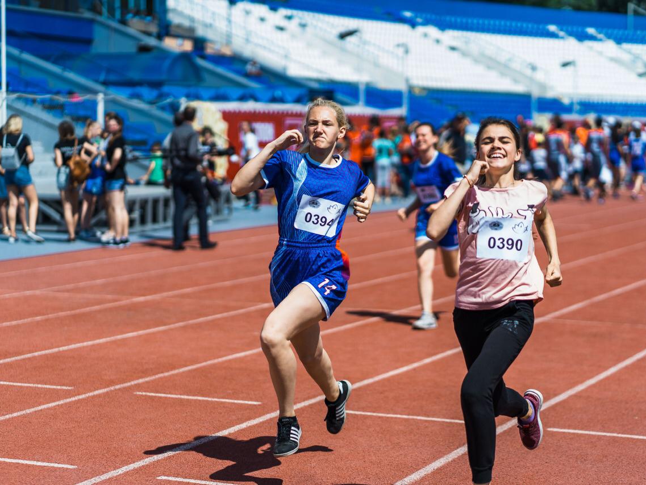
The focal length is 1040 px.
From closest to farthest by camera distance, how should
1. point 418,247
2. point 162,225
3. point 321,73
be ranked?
point 418,247
point 162,225
point 321,73

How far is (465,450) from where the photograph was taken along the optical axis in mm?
5939

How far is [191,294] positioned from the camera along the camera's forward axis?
39.5 feet

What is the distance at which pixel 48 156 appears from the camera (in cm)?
2197

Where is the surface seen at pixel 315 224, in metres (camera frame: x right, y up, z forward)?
(-0.04, 0.09, 5.47)

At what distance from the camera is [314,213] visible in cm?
547

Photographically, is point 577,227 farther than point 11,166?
Yes

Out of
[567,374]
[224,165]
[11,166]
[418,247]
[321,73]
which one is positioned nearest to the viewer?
[567,374]

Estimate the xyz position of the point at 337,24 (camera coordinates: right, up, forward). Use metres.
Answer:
(0.69, 10.62, 50.69)

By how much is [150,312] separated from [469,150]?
1982 cm

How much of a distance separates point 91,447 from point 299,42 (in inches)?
1648

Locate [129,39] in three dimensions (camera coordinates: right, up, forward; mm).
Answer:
(-6849, 7170, 36837)

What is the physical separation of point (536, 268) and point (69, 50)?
3239 cm

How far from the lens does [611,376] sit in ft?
26.2

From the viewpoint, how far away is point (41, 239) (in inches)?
651

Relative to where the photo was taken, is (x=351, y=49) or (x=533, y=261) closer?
(x=533, y=261)

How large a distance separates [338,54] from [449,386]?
130 ft

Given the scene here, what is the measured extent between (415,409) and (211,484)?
2.06 meters

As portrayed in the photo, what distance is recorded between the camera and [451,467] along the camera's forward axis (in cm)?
560

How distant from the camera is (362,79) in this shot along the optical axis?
143 feet

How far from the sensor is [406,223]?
69.0ft

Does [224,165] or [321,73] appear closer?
[224,165]

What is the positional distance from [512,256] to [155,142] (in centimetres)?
1723
